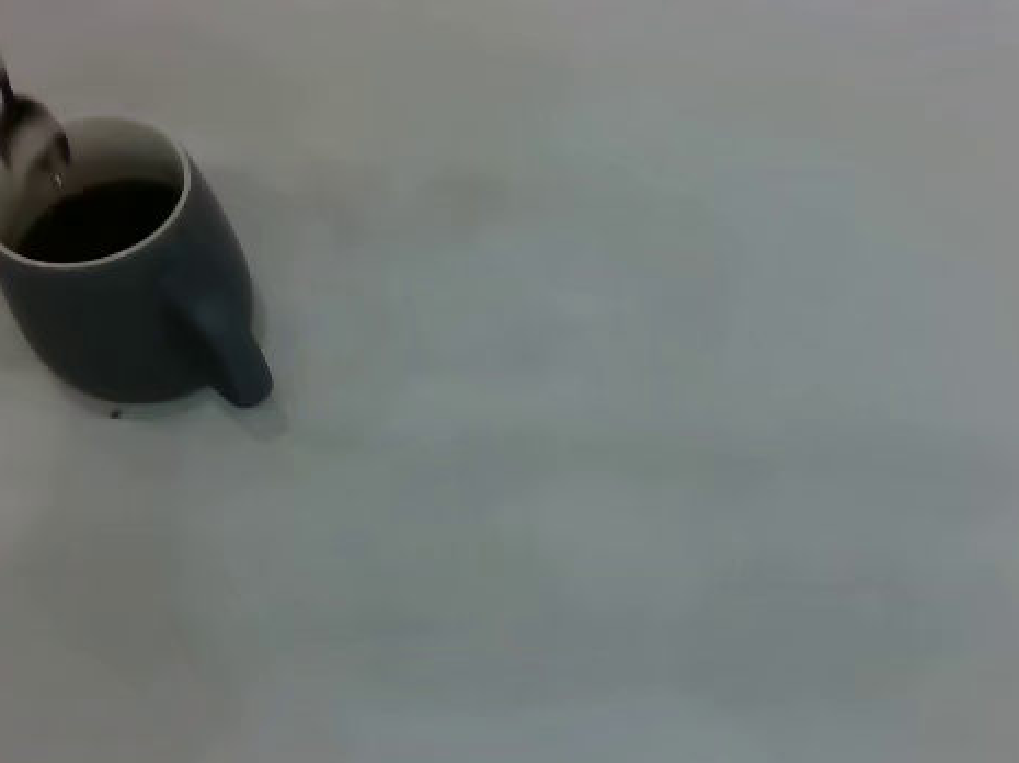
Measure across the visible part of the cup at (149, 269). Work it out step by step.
Real span ≈ 9.0 cm
Edges: (24, 332), (230, 229)
Span in pixels = √((230 − 24)² + (332 − 229)²) = 230 px
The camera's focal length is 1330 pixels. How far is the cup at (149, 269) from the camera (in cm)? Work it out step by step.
Distance from the camera = focal length × real span / span in pixels = 1330 × 9.0 / 230 = 52.0 cm
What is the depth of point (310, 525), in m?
0.532
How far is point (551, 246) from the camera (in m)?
0.603
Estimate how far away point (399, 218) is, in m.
0.611
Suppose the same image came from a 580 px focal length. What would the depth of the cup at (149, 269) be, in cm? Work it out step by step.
Distance from the camera = focal length × real span / span in pixels = 580 × 9.0 / 230 = 22.7 cm
